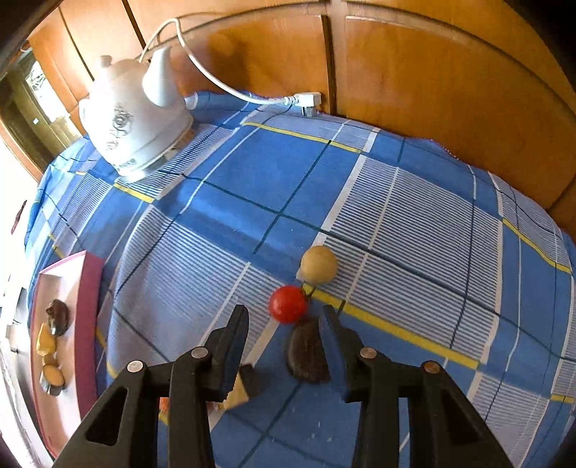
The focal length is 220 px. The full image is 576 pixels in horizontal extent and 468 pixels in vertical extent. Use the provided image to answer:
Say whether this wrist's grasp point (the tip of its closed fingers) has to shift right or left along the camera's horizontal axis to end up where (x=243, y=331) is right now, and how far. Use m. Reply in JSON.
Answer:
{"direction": "left", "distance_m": 0.020}

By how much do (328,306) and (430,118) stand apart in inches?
10.12

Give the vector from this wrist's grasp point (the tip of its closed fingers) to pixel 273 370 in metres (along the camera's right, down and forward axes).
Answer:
(-0.008, 0.044, 0.004)

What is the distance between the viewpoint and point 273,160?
21.4cm

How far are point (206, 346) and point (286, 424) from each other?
0.300 ft

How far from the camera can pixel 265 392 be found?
127mm

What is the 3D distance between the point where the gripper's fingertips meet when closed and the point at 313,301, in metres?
0.029

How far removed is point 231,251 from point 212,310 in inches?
1.92

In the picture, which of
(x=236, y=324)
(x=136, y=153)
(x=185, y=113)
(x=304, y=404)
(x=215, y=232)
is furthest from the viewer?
(x=185, y=113)

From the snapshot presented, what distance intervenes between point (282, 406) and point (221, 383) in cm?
8.5

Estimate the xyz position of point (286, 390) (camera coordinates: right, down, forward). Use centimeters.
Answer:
(0.2, 9.2, 12.7)

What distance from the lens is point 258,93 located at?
0.282 meters

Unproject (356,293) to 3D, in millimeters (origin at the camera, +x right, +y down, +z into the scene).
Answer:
(51, 30, 148)

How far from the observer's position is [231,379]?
72 millimetres

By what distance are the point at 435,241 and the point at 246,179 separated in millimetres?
181

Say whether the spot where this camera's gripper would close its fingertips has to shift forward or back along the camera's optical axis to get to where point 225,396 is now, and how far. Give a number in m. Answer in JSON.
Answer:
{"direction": "back", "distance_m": 0.067}

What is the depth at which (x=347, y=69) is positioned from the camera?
0.631 ft

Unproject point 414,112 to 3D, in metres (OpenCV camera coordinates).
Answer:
(0.160, -0.170, 0.195)

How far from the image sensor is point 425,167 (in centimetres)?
18.5

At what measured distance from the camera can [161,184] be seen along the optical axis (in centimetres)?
22.2

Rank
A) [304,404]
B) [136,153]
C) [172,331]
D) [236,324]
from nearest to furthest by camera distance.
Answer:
[236,324] < [304,404] < [172,331] < [136,153]

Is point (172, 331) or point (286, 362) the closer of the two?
point (286, 362)

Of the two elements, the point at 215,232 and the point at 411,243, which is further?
the point at 215,232

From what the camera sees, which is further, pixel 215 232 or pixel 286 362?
pixel 215 232

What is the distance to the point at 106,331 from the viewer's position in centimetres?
15.5

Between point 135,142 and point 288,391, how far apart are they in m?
0.305

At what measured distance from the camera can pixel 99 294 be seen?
0.585ft
